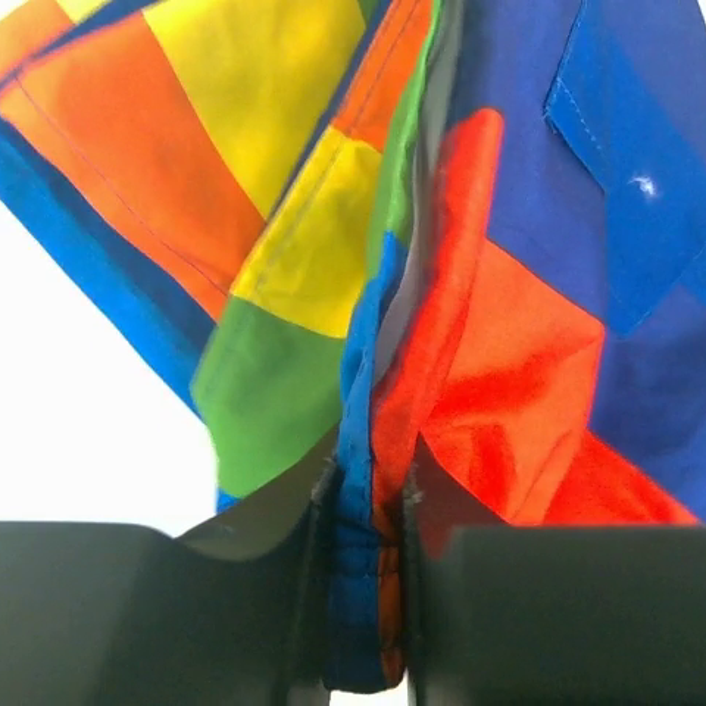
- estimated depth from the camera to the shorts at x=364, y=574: 3.8 inches
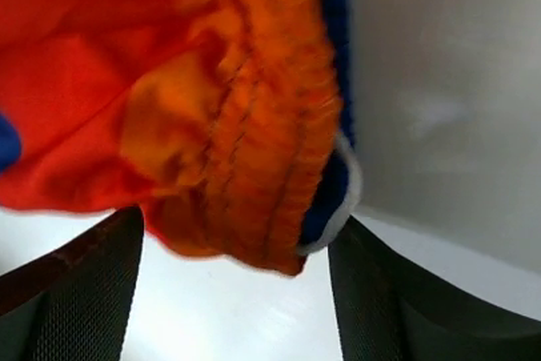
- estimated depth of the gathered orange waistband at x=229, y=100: 4.6 inches
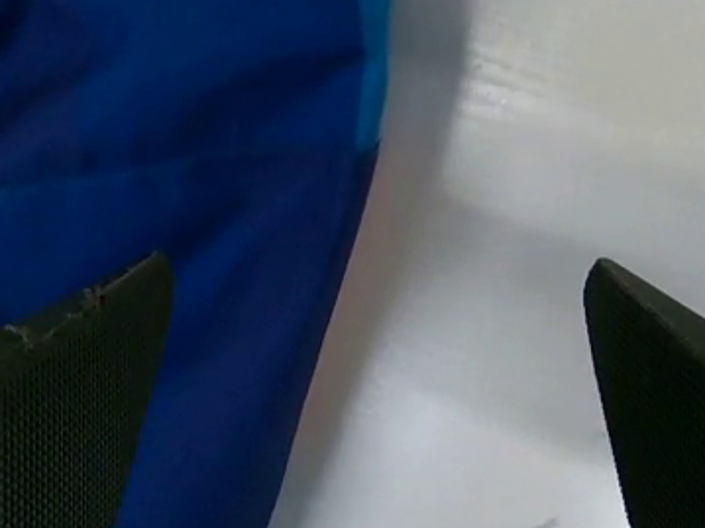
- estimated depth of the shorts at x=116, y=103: 8.3 inches
